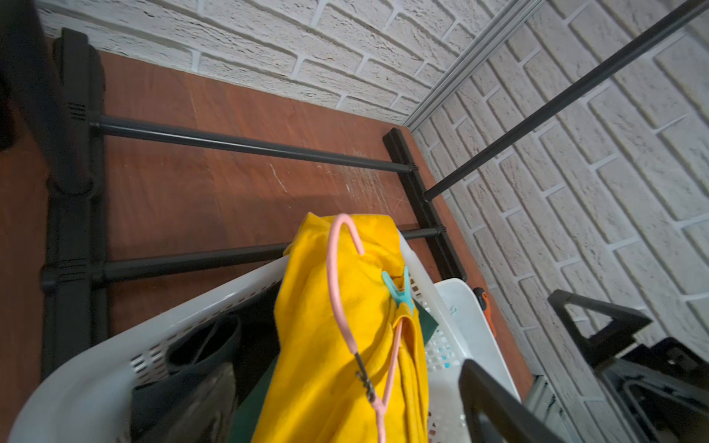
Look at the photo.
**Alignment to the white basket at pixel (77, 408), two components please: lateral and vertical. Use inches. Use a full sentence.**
Aiming the tool tip at the white basket at pixel (77, 408) without moving forward requires 6.1 inches to the left and 2.4 inches down.

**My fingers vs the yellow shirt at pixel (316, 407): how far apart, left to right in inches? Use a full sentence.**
The lateral move that lines the hand up with the yellow shirt at pixel (316, 407) is 0.8 inches to the left.

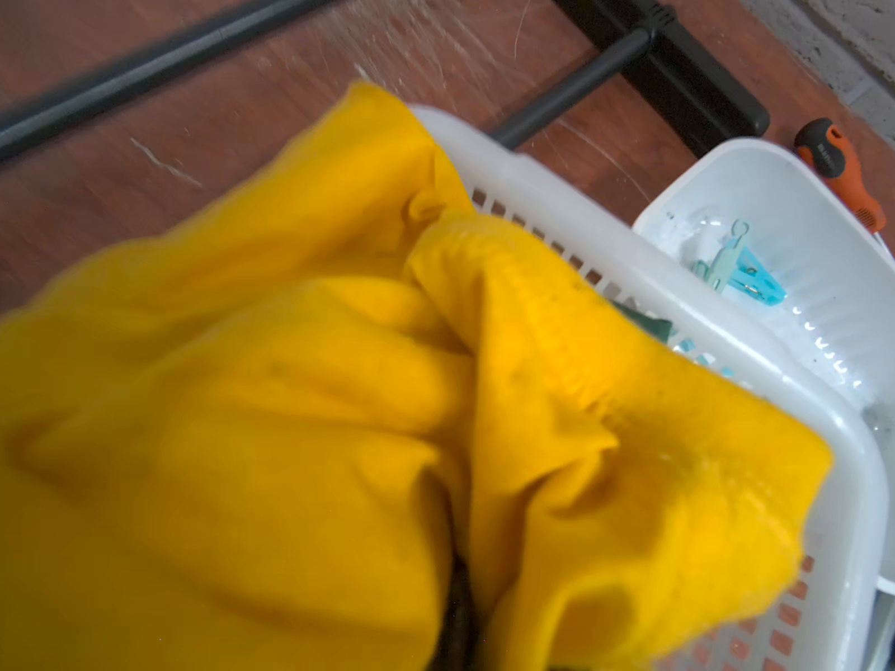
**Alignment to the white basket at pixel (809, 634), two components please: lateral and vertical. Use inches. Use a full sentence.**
Aiming the tool tip at the white basket at pixel (809, 634) without moving forward requires 4.6 inches to the right and 2.6 inches down.

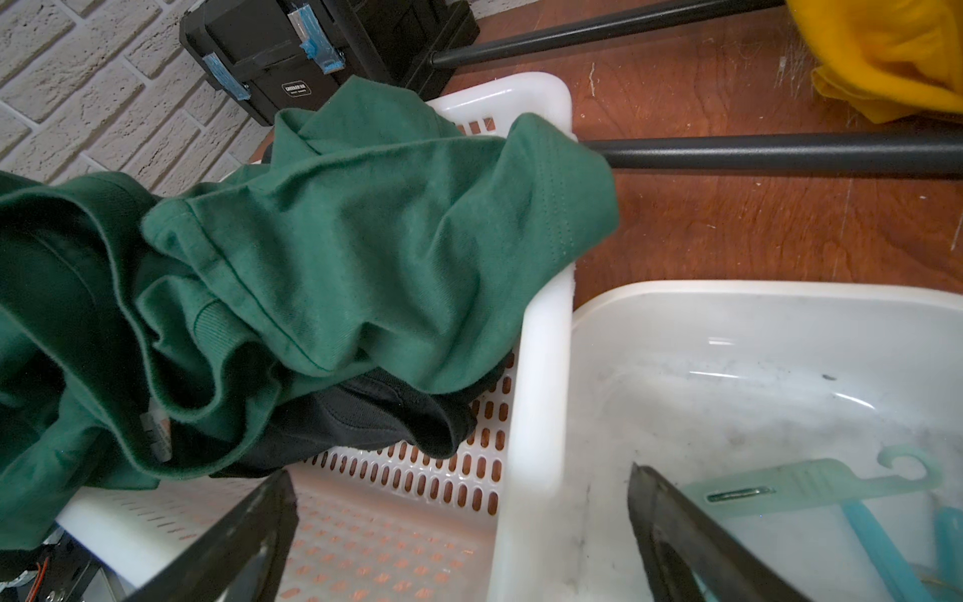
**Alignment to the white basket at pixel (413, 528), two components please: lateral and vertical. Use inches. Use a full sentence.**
Aiming the tool tip at the white basket at pixel (413, 528) without moving forward requires 1.2 inches to the left and 4.1 inches down.

